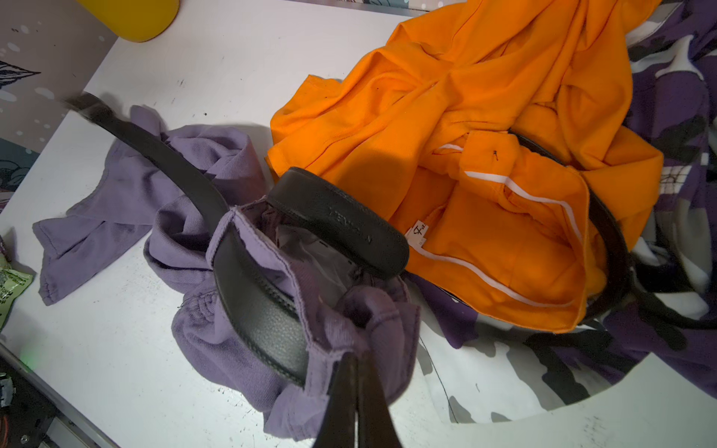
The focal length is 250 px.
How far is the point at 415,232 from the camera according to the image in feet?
1.050

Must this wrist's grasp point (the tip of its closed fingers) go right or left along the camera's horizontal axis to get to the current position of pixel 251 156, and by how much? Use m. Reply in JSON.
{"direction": "left", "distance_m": 0.139}

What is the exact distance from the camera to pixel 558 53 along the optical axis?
269mm

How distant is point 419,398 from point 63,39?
90.3cm

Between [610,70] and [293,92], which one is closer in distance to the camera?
[610,70]

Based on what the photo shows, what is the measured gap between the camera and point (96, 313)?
380mm

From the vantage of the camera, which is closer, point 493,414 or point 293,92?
point 493,414

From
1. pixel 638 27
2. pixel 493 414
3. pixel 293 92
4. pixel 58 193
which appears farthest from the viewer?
pixel 58 193

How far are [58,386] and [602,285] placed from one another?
26.99 inches

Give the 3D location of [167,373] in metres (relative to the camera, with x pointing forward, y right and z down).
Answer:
(0.337, -0.254, 0.191)

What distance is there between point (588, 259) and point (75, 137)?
0.818 meters

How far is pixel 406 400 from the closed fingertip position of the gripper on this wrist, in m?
0.236

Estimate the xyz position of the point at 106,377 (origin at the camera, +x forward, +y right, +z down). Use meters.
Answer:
(0.352, -0.351, 0.204)

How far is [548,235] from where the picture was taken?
11.12 inches

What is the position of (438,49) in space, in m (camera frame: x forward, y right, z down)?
(0.353, 0.115, -0.225)

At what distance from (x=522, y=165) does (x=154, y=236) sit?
1.358ft

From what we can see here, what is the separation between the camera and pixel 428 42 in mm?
358

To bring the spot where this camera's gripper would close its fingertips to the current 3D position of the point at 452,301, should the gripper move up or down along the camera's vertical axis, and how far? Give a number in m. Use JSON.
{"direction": "down", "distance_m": 0.037}

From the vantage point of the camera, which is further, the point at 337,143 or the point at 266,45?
the point at 266,45

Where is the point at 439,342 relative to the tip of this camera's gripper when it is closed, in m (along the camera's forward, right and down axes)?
(0.166, 0.086, 0.067)

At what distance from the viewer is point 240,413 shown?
308mm

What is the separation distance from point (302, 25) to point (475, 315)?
52.2 centimetres

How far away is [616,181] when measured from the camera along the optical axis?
8.83 inches

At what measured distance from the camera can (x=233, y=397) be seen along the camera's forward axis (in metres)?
0.313

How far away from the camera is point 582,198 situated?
0.241 m

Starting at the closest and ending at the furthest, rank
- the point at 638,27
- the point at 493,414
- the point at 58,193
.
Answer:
the point at 493,414 < the point at 638,27 < the point at 58,193

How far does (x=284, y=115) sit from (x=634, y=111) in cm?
41.2
